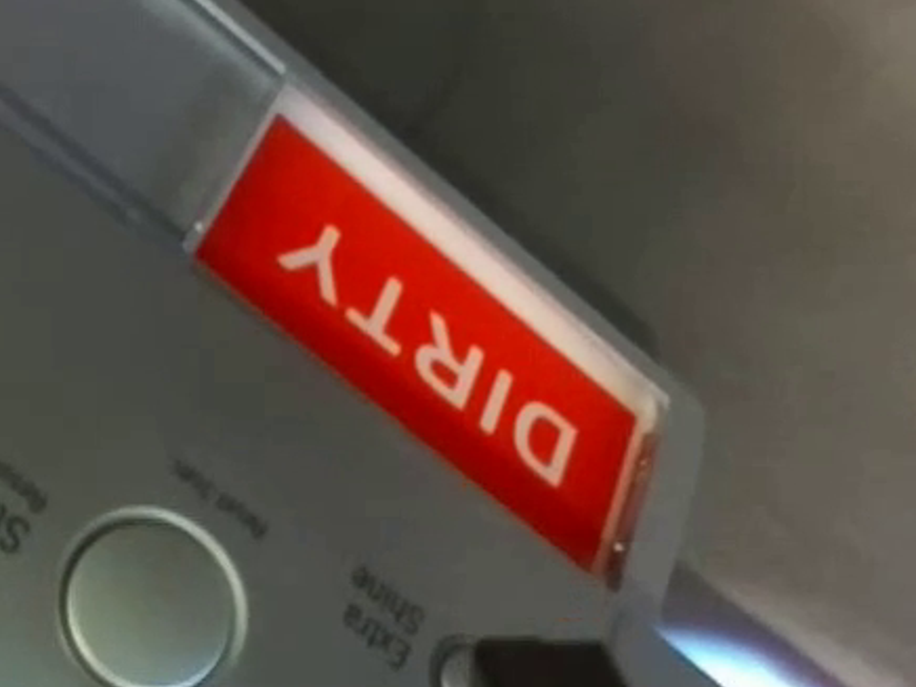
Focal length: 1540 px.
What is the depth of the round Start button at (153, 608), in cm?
17.3
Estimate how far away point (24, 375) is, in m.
0.177
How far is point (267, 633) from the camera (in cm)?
18.1
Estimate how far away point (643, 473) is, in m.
0.237
